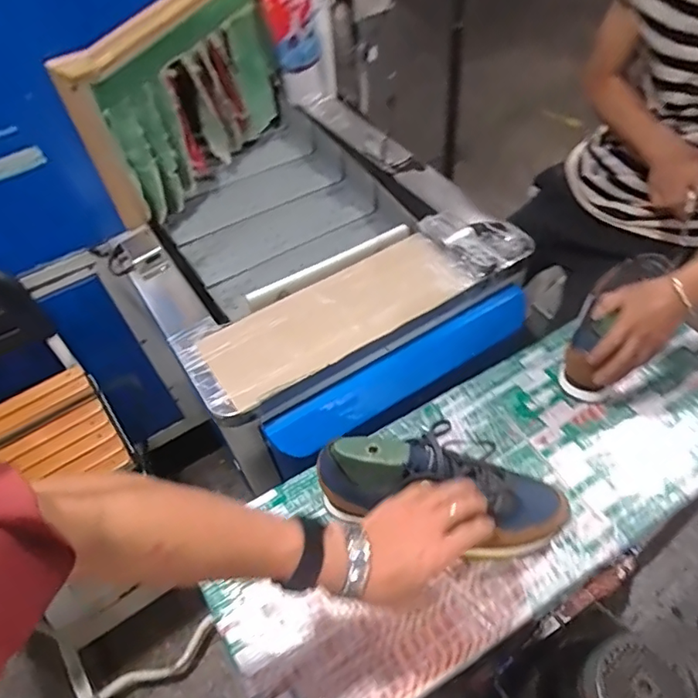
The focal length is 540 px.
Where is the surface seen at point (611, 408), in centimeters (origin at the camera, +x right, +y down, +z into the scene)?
(39.2, 9.0, 78.3)

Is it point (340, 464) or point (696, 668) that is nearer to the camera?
point (340, 464)

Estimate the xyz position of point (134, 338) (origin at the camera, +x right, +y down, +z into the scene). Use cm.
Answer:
(-47.6, -1.9, 123.0)

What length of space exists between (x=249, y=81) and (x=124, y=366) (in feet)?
2.27

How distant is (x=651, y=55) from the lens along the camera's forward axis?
892 mm

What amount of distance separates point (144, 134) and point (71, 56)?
0.16m

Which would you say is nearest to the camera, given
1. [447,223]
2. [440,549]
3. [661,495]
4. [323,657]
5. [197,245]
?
[440,549]

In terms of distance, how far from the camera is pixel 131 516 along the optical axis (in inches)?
13.69

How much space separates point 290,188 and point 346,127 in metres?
0.20

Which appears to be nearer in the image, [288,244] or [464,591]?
[464,591]

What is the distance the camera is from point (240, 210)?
1154mm

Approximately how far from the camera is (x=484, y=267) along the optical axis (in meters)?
0.87

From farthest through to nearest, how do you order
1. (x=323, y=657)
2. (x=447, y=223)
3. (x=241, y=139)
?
(x=241, y=139), (x=447, y=223), (x=323, y=657)

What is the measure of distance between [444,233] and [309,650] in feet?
2.24

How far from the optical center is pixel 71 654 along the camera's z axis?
1179 mm

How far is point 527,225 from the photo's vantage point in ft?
3.94

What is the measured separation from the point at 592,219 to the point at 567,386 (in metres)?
0.43

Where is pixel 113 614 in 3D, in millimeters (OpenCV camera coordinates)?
(-528, 598, 1183)

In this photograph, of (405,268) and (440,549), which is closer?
(440,549)

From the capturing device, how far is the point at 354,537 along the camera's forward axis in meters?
0.47

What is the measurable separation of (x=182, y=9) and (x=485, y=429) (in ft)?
2.97

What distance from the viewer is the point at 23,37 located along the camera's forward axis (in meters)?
0.90

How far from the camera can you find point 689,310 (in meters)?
0.70
